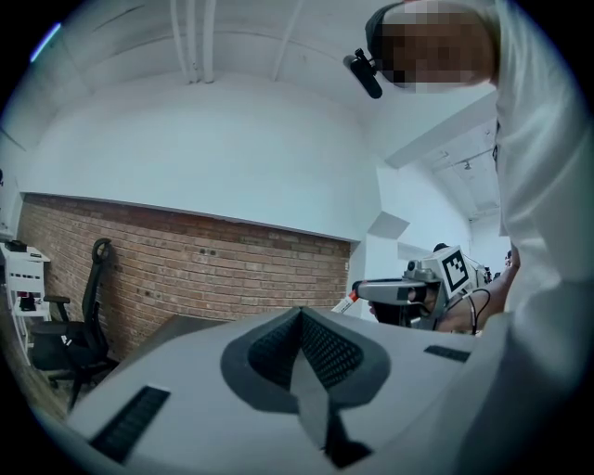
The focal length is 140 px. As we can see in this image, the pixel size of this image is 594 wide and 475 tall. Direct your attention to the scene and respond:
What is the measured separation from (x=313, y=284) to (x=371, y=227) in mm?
629

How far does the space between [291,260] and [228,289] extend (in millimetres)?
481

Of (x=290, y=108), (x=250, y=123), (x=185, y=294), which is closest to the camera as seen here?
(x=185, y=294)

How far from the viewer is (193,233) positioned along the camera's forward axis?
2.646 ft

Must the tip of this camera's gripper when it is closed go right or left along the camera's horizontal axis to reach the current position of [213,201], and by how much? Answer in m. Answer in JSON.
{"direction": "left", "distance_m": 0.517}

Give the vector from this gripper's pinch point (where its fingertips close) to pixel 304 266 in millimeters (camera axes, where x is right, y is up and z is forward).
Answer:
(44, -164, 923)

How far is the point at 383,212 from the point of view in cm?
91.7

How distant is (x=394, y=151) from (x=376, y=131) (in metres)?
0.399

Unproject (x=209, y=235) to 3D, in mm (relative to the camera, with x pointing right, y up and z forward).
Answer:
(-589, 18, 842)

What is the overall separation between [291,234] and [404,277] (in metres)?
0.847

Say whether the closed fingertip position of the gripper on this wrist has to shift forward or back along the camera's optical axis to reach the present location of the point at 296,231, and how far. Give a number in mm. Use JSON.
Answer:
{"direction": "forward", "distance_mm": 834}

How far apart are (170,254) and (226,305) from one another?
512mm

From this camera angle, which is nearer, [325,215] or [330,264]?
[325,215]

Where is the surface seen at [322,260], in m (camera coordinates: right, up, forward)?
(0.194, -0.178, 1.088)

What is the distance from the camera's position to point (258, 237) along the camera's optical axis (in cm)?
94.8

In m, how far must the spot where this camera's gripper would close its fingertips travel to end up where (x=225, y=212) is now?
0.818

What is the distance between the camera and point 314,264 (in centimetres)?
106.0

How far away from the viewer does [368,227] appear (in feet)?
3.337

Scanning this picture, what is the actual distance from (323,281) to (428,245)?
1.665 m

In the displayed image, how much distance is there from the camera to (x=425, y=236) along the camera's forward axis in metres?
1.507

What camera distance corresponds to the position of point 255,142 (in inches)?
35.03

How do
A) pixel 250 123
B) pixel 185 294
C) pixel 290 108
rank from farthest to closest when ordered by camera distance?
pixel 290 108, pixel 250 123, pixel 185 294

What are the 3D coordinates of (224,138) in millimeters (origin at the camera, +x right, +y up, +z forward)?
(-531, 716, 816)

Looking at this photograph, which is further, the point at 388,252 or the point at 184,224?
the point at 388,252

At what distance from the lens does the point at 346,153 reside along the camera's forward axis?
1.167 metres

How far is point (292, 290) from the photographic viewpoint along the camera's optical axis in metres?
0.980

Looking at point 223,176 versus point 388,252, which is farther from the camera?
point 388,252
